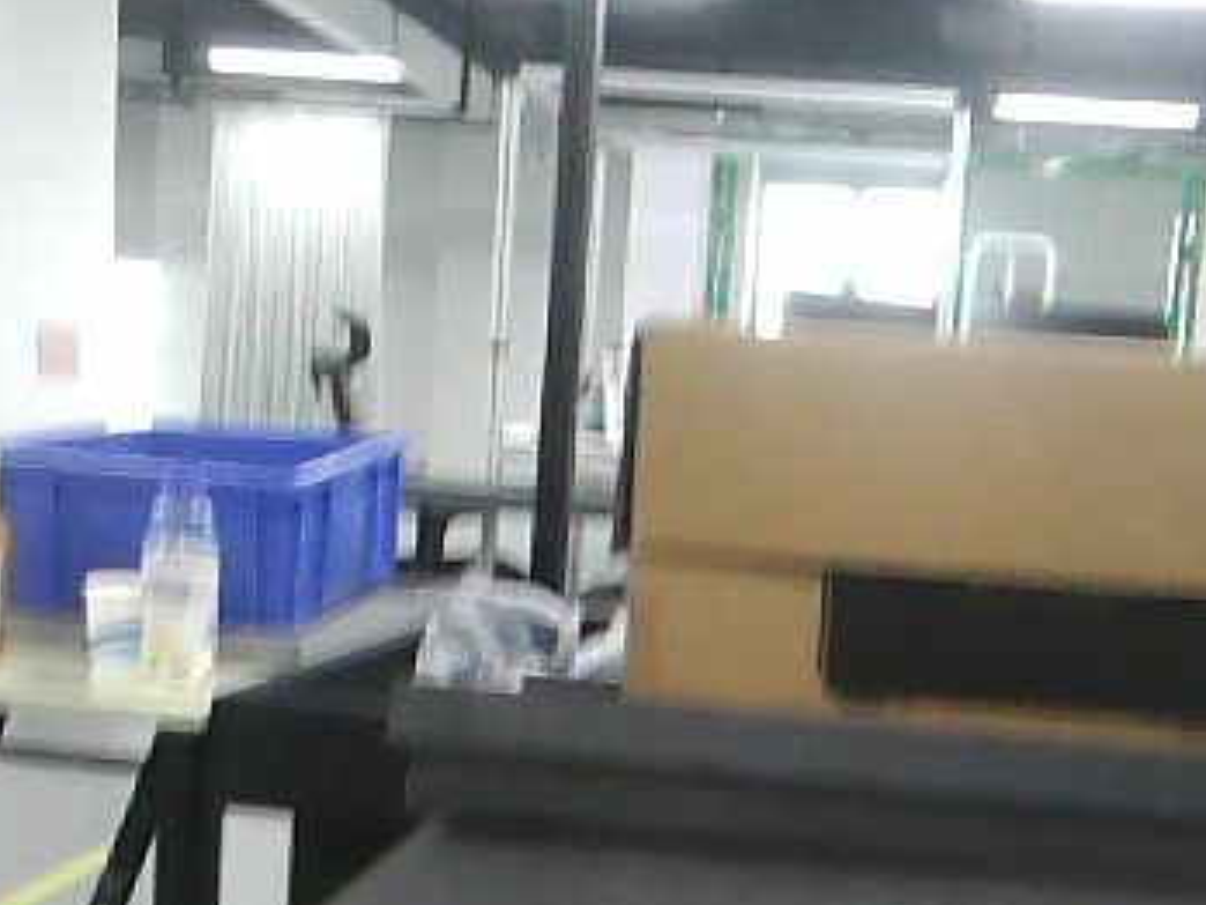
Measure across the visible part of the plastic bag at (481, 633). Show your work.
Real span ≈ 13.6 cm
Edge pixels: (427, 628), (576, 643)
Span in pixels = √((576 - 427)² + (643 - 628)²) = 150 px
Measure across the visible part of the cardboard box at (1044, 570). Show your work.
Real span ≈ 21.5 cm
Edge pixels: (1032, 728), (1063, 344)
Span in pixels = √((1063 - 1032)² + (728 - 344)²) = 385 px
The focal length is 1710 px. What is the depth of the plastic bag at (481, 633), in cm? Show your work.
Distance = focal length · real span / span in pixels = 1710 · 13.6 / 150 = 155.0 cm
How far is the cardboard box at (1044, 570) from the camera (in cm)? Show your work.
Distance = focal length · real span / span in pixels = 1710 · 21.5 / 385 = 95.5 cm
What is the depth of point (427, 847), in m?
0.943
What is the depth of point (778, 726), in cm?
94.1
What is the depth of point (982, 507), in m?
0.942
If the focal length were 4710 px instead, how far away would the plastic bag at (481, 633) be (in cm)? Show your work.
Distance = focal length · real span / span in pixels = 4710 · 13.6 / 150 = 427.0 cm
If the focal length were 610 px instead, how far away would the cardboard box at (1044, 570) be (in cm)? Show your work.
Distance = focal length · real span / span in pixels = 610 · 21.5 / 385 = 34.1 cm
